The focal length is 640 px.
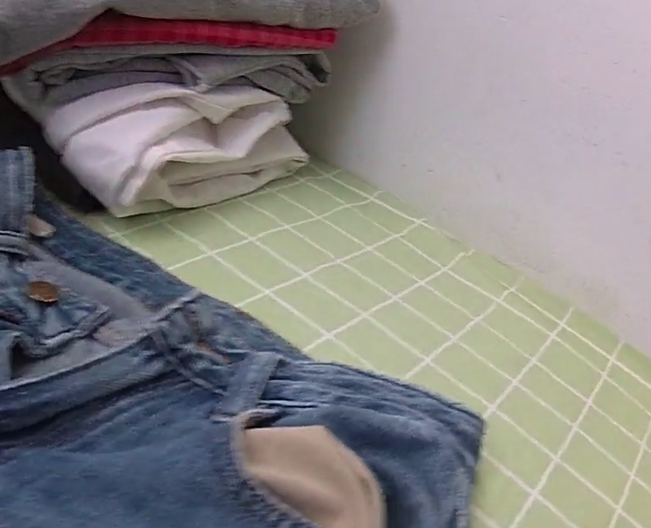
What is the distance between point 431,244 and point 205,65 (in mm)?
216

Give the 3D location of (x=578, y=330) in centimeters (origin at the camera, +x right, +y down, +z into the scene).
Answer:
(19.0, 4.2, 44.9)

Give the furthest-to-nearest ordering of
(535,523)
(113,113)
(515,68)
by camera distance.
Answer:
1. (515,68)
2. (113,113)
3. (535,523)

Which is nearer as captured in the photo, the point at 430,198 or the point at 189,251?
the point at 189,251

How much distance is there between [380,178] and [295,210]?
0.346 feet

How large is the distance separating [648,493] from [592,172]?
0.739 ft

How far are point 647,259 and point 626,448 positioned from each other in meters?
0.149

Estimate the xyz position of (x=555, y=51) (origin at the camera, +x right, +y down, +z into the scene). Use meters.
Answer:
(0.168, -0.157, 0.424)

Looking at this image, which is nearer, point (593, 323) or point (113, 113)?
point (113, 113)

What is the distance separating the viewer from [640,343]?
44.8 centimetres

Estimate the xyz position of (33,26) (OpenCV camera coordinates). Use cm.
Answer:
(-15.3, -14.0, 31.3)

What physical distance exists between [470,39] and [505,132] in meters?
0.074

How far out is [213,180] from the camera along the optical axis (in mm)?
437

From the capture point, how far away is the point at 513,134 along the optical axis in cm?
46.4

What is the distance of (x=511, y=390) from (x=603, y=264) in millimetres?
154

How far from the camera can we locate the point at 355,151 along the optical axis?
55.2 cm

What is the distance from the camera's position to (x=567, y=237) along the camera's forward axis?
0.462 metres

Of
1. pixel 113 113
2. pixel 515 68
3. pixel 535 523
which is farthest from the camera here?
pixel 515 68

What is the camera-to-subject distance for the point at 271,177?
50.1 centimetres

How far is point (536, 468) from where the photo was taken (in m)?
0.308

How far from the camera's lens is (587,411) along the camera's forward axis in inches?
14.44

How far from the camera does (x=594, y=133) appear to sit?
16.77 inches
